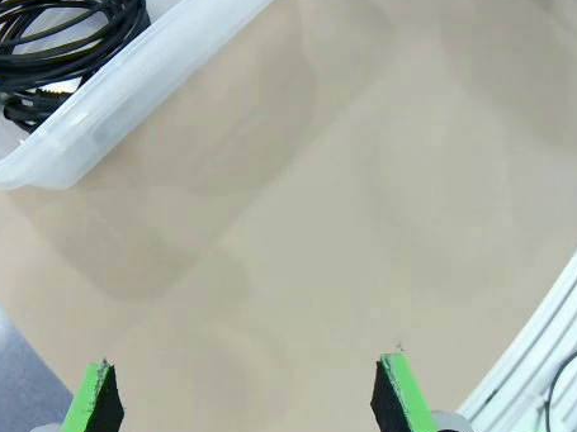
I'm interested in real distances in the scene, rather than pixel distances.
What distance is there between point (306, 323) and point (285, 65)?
20.8cm

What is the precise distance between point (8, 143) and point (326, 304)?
11.11 inches

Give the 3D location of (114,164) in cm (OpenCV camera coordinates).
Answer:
(-13.5, -4.2, 34.1)

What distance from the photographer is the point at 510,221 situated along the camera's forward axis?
363 mm

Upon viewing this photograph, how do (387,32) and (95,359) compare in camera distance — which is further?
(387,32)

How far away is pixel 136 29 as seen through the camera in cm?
31.8

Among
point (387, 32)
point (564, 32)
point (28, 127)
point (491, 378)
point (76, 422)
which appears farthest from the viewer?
point (491, 378)

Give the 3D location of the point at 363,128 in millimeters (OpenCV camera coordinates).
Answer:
(61, -71, 364)

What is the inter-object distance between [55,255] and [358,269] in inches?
9.26

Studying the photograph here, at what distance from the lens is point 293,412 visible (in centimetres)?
32.1

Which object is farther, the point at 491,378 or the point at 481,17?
the point at 491,378

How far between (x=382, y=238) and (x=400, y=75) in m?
0.143

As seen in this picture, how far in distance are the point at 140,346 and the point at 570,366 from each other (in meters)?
0.522

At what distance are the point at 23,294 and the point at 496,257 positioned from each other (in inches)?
15.19

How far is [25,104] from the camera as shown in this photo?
0.308 metres

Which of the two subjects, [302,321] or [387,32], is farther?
[387,32]

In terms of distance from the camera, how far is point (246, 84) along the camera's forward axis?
36.2 cm

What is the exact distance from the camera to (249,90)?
0.361 meters

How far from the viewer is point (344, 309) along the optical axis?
1.107 feet

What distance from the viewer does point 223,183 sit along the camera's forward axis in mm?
346

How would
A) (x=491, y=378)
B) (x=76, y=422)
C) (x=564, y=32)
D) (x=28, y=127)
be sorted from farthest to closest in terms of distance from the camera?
(x=491, y=378) > (x=564, y=32) > (x=28, y=127) > (x=76, y=422)

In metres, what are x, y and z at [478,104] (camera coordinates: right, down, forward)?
(0.170, -0.101, 0.379)

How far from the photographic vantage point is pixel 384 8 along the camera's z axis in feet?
1.272
